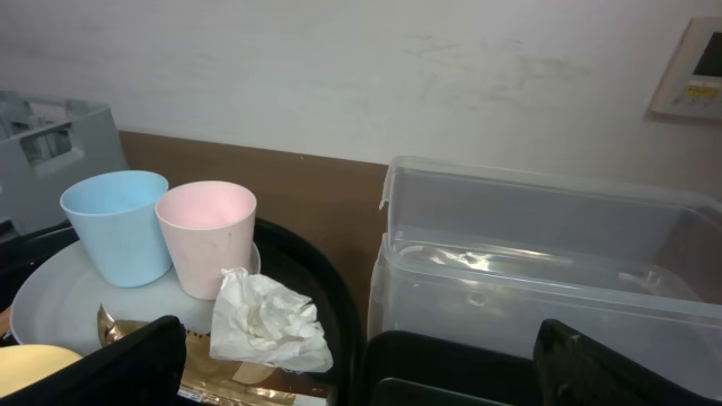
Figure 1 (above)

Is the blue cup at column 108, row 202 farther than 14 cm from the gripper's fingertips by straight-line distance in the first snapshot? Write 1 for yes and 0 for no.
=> 1
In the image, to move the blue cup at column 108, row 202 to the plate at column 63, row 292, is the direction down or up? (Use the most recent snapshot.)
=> down
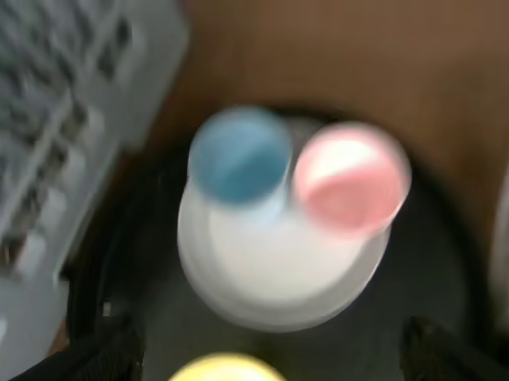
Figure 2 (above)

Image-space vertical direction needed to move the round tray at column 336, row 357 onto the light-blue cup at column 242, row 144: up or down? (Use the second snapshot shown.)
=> up
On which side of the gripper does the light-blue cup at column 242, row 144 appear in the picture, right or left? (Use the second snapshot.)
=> left
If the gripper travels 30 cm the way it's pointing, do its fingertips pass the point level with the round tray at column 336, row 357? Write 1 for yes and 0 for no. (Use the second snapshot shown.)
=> 1
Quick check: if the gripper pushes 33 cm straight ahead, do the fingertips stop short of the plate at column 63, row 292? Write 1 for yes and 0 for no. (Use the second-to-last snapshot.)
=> 0
